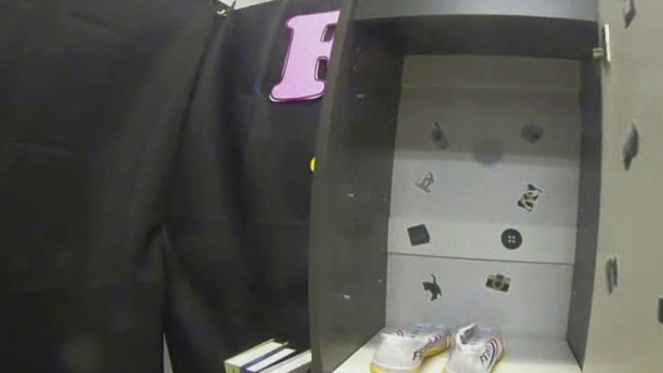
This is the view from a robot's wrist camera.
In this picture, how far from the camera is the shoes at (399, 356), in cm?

45.5 cm.

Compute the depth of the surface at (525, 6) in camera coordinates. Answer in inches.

19.5 in.

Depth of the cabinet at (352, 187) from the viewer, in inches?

23.7 in.

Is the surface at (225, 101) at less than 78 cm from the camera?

No.

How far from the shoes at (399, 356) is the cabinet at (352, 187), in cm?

27.8 cm.

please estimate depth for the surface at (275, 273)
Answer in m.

0.975 m.

